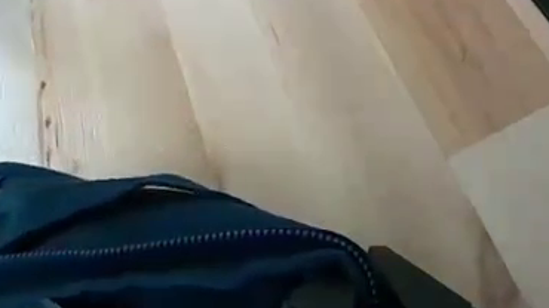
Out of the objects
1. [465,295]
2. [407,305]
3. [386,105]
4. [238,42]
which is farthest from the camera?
[238,42]

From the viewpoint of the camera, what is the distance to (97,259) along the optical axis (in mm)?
139

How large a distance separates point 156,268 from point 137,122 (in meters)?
0.120

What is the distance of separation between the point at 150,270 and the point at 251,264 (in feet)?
0.104

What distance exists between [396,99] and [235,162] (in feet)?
0.234

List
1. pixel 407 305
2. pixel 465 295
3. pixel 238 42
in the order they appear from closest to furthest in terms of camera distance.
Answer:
pixel 407 305 → pixel 465 295 → pixel 238 42

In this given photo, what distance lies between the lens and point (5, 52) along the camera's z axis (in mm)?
316

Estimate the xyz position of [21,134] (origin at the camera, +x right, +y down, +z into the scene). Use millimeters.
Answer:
(-139, -11, 279)

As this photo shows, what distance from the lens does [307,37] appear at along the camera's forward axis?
208mm

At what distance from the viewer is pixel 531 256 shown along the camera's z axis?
0.454 feet

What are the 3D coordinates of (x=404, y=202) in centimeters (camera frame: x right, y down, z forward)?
(4.5, 1.7, 16.4)

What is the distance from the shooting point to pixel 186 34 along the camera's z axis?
244 mm

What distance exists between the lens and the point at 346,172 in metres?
0.178

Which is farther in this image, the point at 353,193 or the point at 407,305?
the point at 353,193

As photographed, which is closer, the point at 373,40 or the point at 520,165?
the point at 520,165

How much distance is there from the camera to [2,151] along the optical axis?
0.921 feet

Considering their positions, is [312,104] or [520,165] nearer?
[520,165]

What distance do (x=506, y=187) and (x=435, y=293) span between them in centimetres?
8.9

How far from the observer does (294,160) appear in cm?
19.0

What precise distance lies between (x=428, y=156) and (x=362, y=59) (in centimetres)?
5.0

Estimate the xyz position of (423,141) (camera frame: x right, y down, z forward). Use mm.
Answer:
(53, -5, 168)

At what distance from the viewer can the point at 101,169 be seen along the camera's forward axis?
0.240 metres

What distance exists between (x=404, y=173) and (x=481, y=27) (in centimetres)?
6.2
